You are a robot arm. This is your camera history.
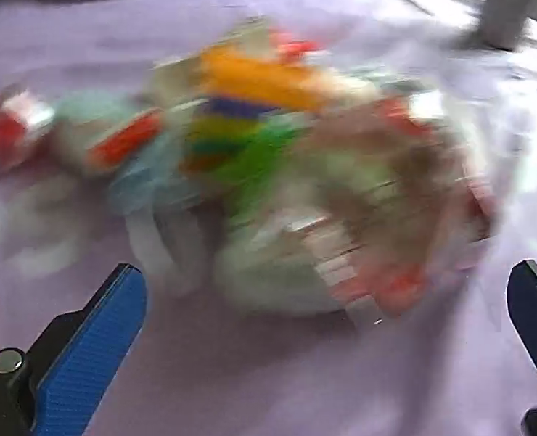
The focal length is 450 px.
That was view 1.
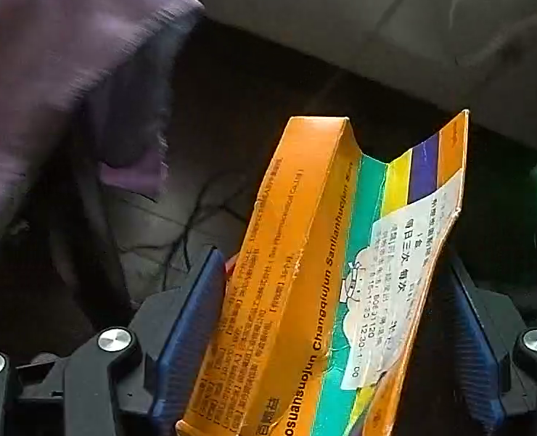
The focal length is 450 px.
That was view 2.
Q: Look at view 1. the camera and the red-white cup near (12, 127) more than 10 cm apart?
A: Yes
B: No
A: A
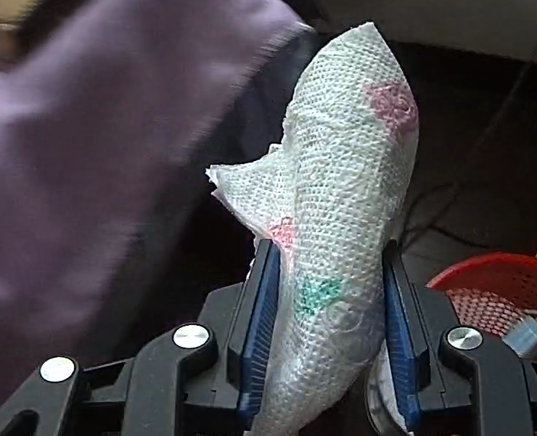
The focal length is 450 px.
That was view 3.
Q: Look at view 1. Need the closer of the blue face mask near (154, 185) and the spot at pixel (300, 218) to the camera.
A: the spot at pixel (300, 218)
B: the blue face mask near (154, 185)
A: A
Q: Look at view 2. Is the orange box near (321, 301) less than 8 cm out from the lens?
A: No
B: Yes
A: A
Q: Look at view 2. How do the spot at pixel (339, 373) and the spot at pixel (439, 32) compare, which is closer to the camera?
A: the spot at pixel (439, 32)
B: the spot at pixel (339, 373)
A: B
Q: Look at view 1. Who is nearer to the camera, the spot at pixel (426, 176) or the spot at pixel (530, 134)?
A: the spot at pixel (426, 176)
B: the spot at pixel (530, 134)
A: A
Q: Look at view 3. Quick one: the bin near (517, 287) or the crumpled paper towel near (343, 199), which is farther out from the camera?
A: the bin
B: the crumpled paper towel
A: A
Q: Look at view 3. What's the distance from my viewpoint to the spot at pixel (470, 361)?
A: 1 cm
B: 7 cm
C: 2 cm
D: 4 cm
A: B
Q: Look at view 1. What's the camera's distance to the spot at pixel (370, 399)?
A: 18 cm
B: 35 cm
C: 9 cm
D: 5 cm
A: A
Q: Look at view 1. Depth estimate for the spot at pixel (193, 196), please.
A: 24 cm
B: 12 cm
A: A
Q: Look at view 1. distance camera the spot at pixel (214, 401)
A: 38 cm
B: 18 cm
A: B
